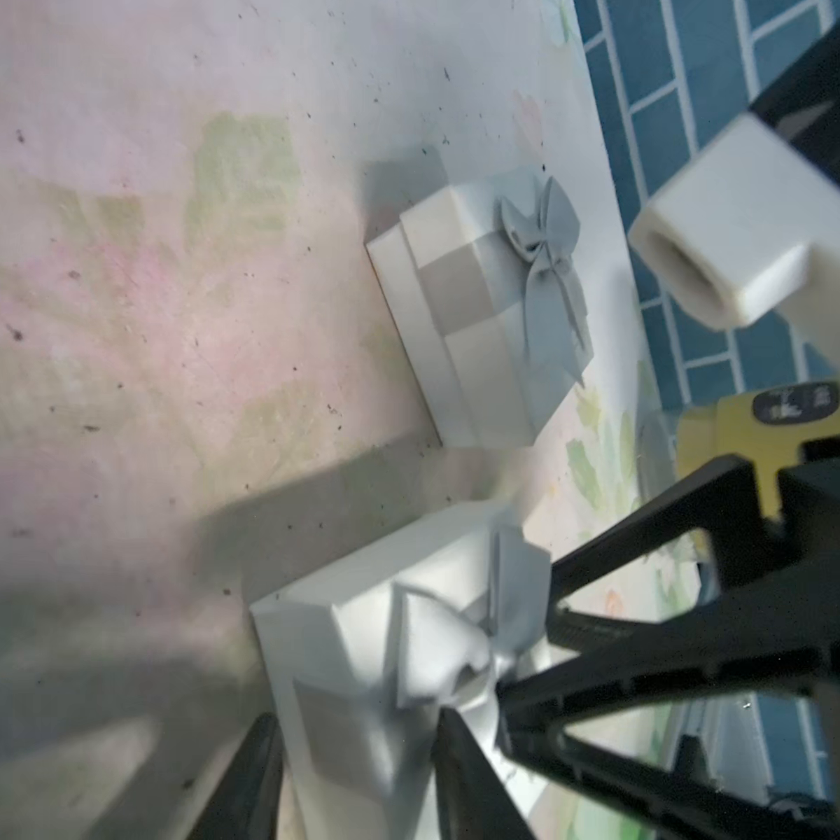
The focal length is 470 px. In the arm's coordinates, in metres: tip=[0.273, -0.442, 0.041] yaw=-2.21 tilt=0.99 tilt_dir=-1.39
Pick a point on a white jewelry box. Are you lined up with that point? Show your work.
White jewelry box: at (339, 698)
Going straight down, the gripper lands at: (356, 717)
Offset right in the picture ≈ -0.006 m
Offset up in the picture ≈ 0.004 m
Picture right, in the arm's axes = (cos(yaw), sin(yaw)) = (cos(-2.21), sin(-2.21)) = (-0.597, -0.803)
Picture up, in the arm's axes = (-sin(yaw), cos(yaw)) = (0.803, -0.597)
Move = offset right × picture right + offset up × picture up = -0.006 × (-0.597, -0.803) + 0.004 × (0.803, -0.597) = (0.007, 0.002) m
New position = tip + move = (0.273, -0.442) + (0.007, 0.002) = (0.280, -0.440) m
Length of the move = √(0.007² + 0.002²) = 0.007 m
Lined up (within 0.02 m)? 0.007 < 0.02, so yes
